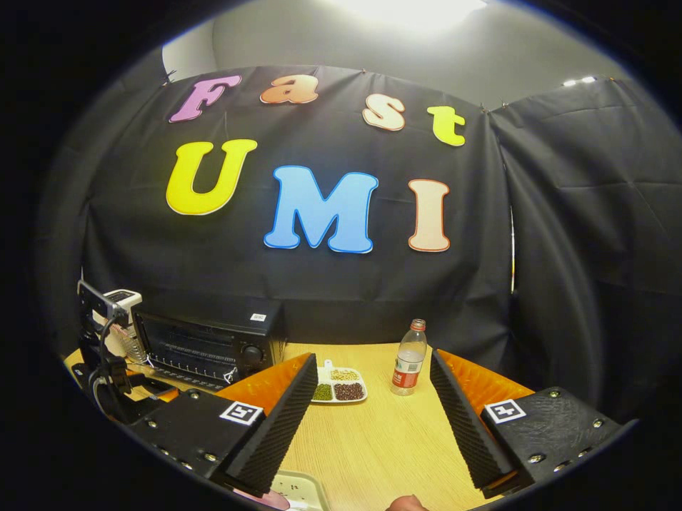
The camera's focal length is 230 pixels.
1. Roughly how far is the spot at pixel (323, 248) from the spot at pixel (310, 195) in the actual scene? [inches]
6.8in.
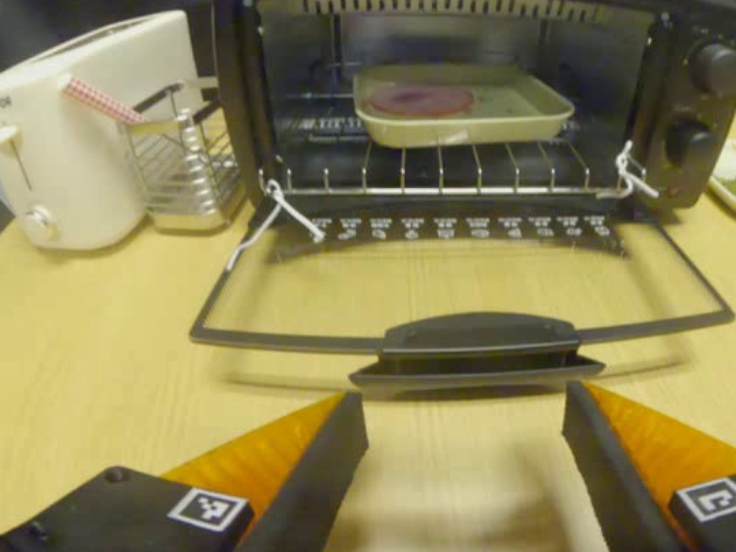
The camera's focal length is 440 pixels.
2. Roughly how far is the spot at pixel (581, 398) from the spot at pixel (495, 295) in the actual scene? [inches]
5.5in.
